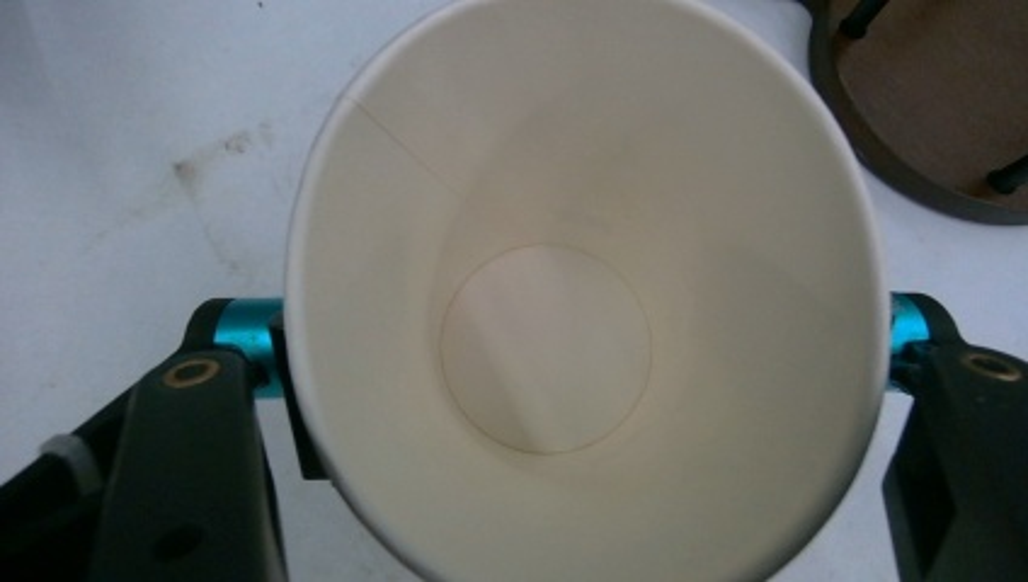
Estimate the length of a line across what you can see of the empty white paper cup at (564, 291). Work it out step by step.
Actual size ≈ 7.9 cm
Edges: (287, 291), (883, 291)
Size in the image = 883 - 287 = 596 px
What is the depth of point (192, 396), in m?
0.064
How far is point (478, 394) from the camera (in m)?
0.110
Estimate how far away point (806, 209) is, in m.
0.077
